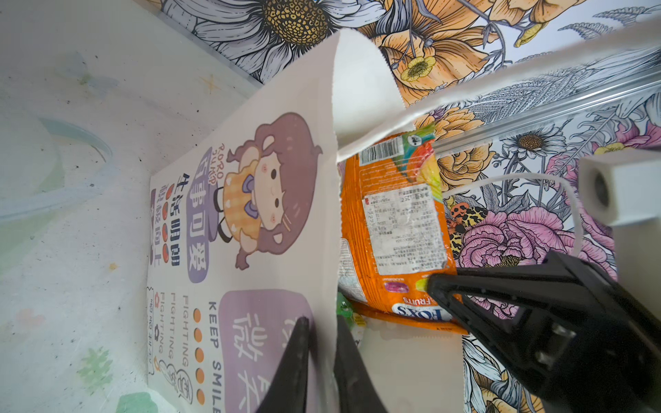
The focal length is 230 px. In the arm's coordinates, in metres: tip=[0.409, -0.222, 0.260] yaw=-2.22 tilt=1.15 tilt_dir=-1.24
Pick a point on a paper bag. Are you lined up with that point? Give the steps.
Paper bag: pixel (244, 255)
Spot straight below the gripper: (258, 328)
Gap right in the picture ≈ -0.010 m
Gap up in the picture ≈ 0.034 m
Picture right, in the arm's axes = (cos(yaw), sin(yaw)) = (cos(-2.22), sin(-2.22)) = (-0.605, -0.797)
Picture up, in the arm's axes = (-sin(yaw), cos(yaw)) = (0.797, -0.605)
Move = gap right · picture right + gap up · picture up = -0.010 · (-0.605, -0.797) + 0.034 · (0.797, -0.605) = (0.033, -0.013) m
New position = tip + move = (0.409, -0.222) + (0.033, -0.013) = (0.442, -0.235) m
Length of the move = √(0.033² + (-0.013)²) = 0.035 m
Lined up (within 0.02 m)? 0.035 ≥ 0.02, so no
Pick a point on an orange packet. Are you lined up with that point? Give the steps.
Orange packet: pixel (396, 238)
Spot straight below the gripper: (258, 328)
Gap right in the picture ≈ 0.089 m
Gap up in the picture ≈ 0.053 m
Picture right, in the arm's axes = (cos(yaw), sin(yaw)) = (cos(-2.22), sin(-2.22)) = (-0.605, -0.797)
Picture up, in the arm's axes = (-sin(yaw), cos(yaw)) = (0.797, -0.605)
Move = gap right · picture right + gap up · picture up = 0.089 · (-0.605, -0.797) + 0.053 · (0.797, -0.605) = (-0.012, -0.103) m
New position = tip + move = (0.409, -0.222) + (-0.012, -0.103) = (0.397, -0.325) m
Length of the move = √((-0.012)² + (-0.103)²) = 0.104 m
Lined up (within 0.02 m)? 0.104 ≥ 0.02, so no
